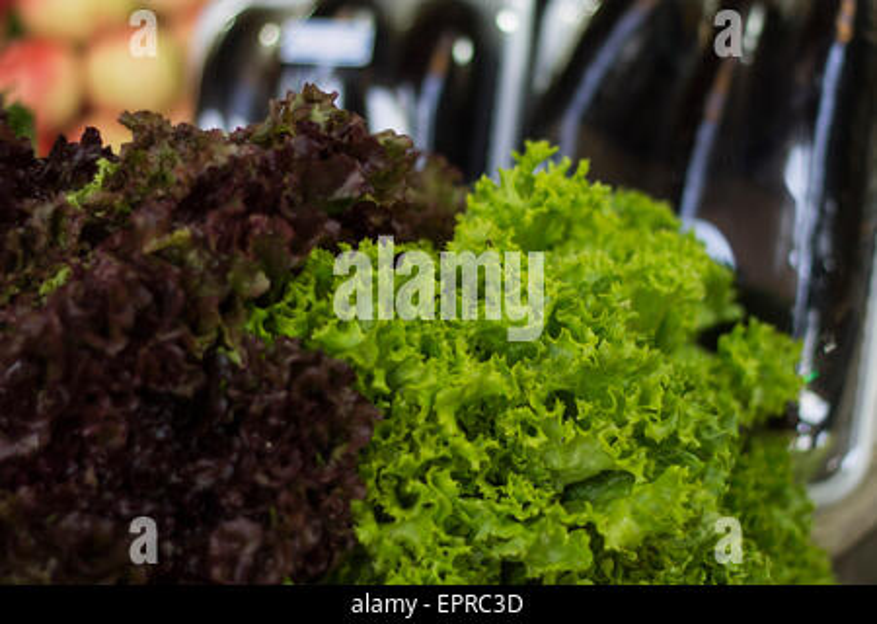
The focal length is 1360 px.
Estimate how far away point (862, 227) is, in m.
0.831
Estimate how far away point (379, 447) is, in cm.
55.6
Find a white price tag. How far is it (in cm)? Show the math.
Pixel: (328, 41)
Edges: (283, 41), (373, 41)
Apparent size = 373 - 283 = 90 px
True size ~ 6.2 cm
Depth = focal length * true size / apparent size = 1360 * 6.2 / 90 = 93.7 cm
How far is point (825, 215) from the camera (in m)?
0.823
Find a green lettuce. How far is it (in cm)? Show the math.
Pixel: (570, 406)
Edges: (250, 328), (788, 461)
Apparent size = sqrt((788 - 250)**2 + (461 - 328)**2) = 554 px
True size ~ 23.9 cm
Depth = focal length * true size / apparent size = 1360 * 23.9 / 554 = 58.7 cm
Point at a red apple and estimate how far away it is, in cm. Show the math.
Pixel: (133, 75)
Edges: (86, 71), (182, 78)
Apparent size = sqrt((182 - 86)**2 + (78 - 71)**2) = 96 px
True size ~ 7.3 cm
Depth = focal length * true size / apparent size = 1360 * 7.3 / 96 = 103.4 cm
